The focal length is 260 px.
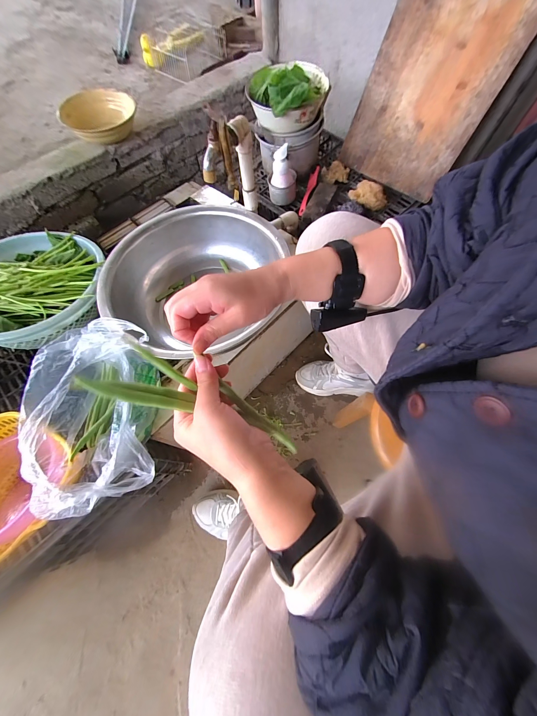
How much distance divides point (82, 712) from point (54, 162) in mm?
1265

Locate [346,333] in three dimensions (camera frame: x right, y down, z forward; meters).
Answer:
(0.120, -0.037, 0.402)

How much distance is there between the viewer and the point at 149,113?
2.520ft

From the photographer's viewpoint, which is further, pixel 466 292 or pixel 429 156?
pixel 429 156

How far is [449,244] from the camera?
0.780 feet

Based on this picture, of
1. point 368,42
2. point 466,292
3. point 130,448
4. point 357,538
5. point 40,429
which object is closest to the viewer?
point 466,292

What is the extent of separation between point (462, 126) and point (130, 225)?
33.94 inches

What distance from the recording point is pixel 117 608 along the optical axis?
60.5cm

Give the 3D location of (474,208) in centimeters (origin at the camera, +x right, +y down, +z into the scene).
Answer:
(17.6, -12.7, 22.2)

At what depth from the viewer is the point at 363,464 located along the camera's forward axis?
0.691 metres

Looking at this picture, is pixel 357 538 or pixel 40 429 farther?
pixel 40 429

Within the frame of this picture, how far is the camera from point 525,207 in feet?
0.506

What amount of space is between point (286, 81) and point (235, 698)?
3.263 feet

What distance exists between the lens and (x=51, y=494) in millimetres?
320

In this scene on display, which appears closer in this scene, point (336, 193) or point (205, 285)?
point (205, 285)

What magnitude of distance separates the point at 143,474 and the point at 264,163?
33.92 inches

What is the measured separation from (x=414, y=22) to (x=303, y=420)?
95.4cm

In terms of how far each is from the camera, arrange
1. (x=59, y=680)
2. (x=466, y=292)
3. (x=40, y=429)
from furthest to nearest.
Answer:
1. (x=59, y=680)
2. (x=40, y=429)
3. (x=466, y=292)

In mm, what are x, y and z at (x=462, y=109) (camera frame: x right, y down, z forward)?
(422, -540, 565)

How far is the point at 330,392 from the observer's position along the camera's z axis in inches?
29.99

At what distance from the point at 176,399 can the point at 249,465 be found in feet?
0.308

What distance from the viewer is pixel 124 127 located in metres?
0.690

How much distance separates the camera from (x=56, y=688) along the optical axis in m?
0.551
